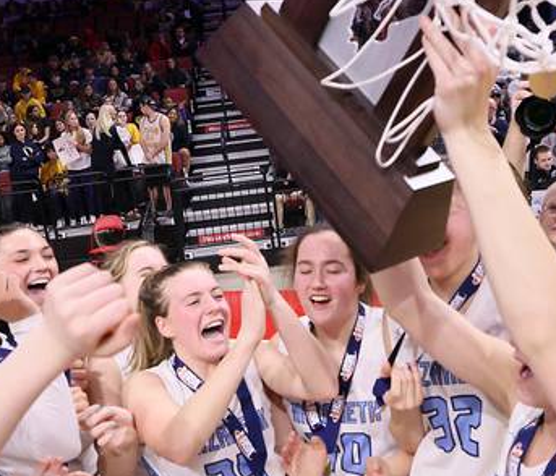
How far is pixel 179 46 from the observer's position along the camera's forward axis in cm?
1622

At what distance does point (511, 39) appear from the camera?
45.5 inches

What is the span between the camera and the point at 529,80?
4.46 feet

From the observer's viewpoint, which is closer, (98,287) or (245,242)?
(98,287)

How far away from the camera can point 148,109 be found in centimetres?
1075

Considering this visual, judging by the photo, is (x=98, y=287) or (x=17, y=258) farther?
(x=17, y=258)

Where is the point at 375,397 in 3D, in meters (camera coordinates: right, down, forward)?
(0.29, 0.48, 2.45)

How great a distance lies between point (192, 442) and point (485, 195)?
1.15m

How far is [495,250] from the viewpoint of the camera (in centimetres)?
120

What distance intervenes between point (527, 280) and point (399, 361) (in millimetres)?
1222

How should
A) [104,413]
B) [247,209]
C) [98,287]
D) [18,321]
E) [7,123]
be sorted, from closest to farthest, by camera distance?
[98,287]
[104,413]
[18,321]
[247,209]
[7,123]

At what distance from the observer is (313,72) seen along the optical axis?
50.5 inches

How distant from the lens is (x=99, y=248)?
910cm

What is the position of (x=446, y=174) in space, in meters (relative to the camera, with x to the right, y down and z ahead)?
(0.25, -0.10, 1.27)

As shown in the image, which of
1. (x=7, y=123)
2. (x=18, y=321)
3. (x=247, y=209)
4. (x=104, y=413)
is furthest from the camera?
(x=7, y=123)

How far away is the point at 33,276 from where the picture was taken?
265cm

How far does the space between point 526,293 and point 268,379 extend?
1.43 meters

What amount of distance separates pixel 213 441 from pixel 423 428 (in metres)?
0.61

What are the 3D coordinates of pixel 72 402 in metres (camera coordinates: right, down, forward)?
(-0.59, 0.47, 2.21)

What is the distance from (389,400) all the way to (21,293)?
47.5 inches

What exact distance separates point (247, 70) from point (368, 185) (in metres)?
0.30

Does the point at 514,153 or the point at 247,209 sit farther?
the point at 247,209

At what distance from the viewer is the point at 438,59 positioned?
3.84ft
